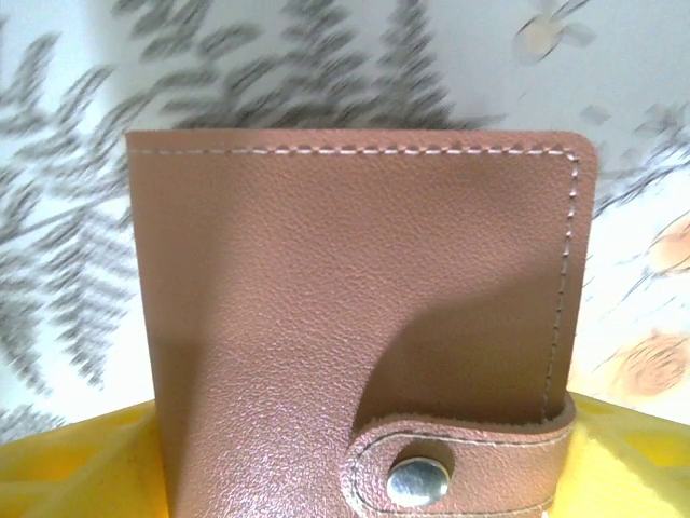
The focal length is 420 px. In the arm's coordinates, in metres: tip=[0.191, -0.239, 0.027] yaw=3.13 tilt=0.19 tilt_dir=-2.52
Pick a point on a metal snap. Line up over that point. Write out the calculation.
Metal snap: at (419, 481)
Where the gripper would land: (356, 413)
Gap right in the image ≈ 0.006 m
Gap up in the image ≈ 0.005 m, ignoring height (the point only appears below the landing spot because of the viewpoint)
Image right, in the arm's axes = (cos(yaw), sin(yaw)) = (cos(3.13), sin(3.13)) = (-1.000, 0.012)
Image up, in the arm's axes = (-sin(yaw), cos(yaw)) = (-0.012, -1.000)
Move = gap right · image right + gap up · image up = 0.006 · (-1.000, 0.012) + 0.005 · (-0.012, -1.000) = (-0.006, -0.005) m
New position = tip + move = (0.191, -0.239) + (-0.006, -0.005) = (0.185, -0.244) m
Length of the move = √((-0.006)² + (-0.005)²) = 0.008 m
Lined up before moving (within 0.02 m)? 0.008 < 0.02, so yes
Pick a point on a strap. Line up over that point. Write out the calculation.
Strap: at (474, 447)
Where the gripper would land: (356, 413)
Gap right in the image ≈ 0.016 m
Gap up in the image ≈ 0.010 m, ignoring height (the point only appears below the landing spot because of the viewpoint)
Image right, in the arm's axes = (cos(yaw), sin(yaw)) = (cos(3.13), sin(3.13)) = (-1.000, 0.012)
Image up, in the arm's axes = (-sin(yaw), cos(yaw)) = (-0.012, -1.000)
Move = gap right · image right + gap up · image up = 0.016 · (-1.000, 0.012) + 0.010 · (-0.012, -1.000) = (-0.016, -0.010) m
New position = tip + move = (0.191, -0.239) + (-0.016, -0.010) = (0.175, -0.249) m
Length of the move = √((-0.016)² + (-0.010)²) = 0.019 m
Lined up before moving (within 0.02 m)? 0.019 < 0.02, so yes
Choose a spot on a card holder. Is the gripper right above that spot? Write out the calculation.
Card holder: at (356, 303)
Where the gripper would land: (356, 413)
Gap right in the image ≈ -0.002 m
Gap up in the image ≈ 0.035 m
Image right, in the arm's axes = (cos(yaw), sin(yaw)) = (cos(3.13), sin(3.13)) = (-1.000, 0.012)
Image up, in the arm's axes = (-sin(yaw), cos(yaw)) = (-0.012, -1.000)
Move = gap right · image right + gap up · image up = -0.002 · (-1.000, 0.012) + 0.035 · (-0.012, -1.000) = (0.002, -0.035) m
New position = tip + move = (0.191, -0.239) + (0.002, -0.035) = (0.193, -0.274) m
Length of the move = √(0.002² + (-0.035)²) = 0.035 m
Lined up (within 0.02 m)? 0.035 ≥ 0.02, so no
